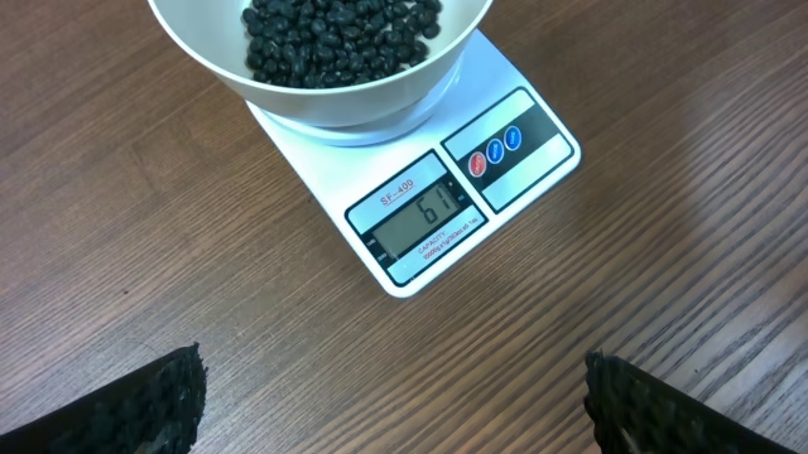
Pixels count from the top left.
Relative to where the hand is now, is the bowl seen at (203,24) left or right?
Left.
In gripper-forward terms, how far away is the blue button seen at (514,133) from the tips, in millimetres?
Around 184 millimetres to go.
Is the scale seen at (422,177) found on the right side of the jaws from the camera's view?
yes
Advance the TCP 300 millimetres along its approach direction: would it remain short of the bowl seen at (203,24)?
no
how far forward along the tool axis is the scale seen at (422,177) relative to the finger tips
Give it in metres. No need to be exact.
About 0.16 metres.
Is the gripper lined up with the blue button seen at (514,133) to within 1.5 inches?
no
